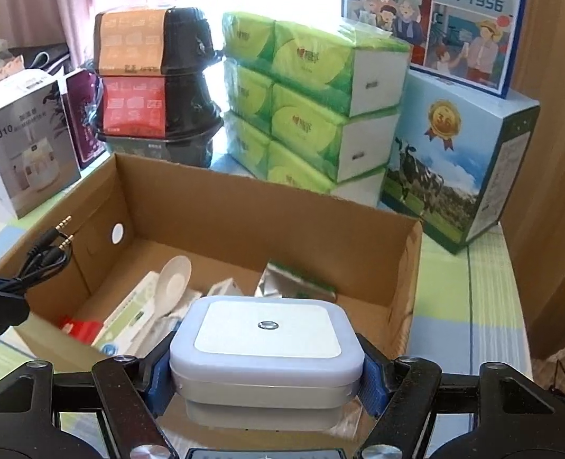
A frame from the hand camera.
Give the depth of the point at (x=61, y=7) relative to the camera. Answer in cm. 123.8 centimetres
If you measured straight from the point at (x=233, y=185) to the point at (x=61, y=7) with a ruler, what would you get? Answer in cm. 147.9 centimetres
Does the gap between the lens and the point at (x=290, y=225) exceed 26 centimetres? yes
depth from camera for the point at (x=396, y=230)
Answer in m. 0.351 metres
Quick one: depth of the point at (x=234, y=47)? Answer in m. 0.509 metres
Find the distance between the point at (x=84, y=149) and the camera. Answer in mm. 592 millimetres
